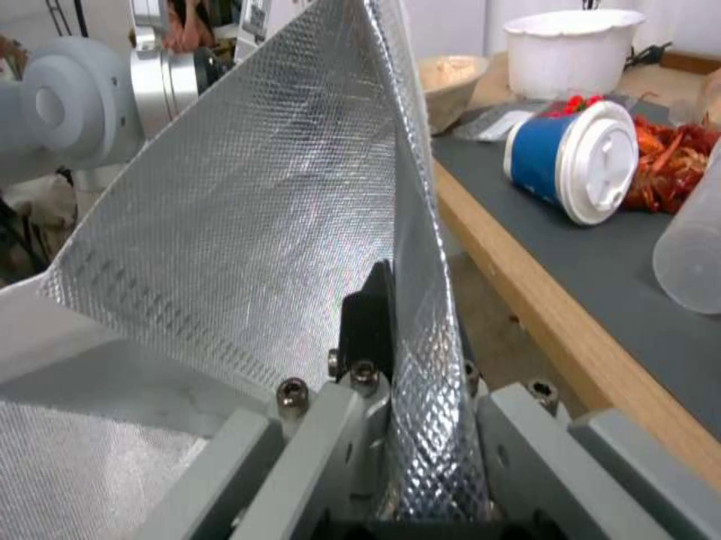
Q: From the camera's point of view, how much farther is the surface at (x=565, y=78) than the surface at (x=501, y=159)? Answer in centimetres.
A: 10.6
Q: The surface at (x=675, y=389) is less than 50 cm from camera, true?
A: yes
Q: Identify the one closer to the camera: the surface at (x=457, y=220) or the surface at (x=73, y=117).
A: surface at (x=73, y=117)
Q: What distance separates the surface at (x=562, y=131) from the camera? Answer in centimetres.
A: 34.5
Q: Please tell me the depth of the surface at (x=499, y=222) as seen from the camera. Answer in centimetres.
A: 37.8
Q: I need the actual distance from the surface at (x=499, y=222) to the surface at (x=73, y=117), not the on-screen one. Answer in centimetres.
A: 40.0
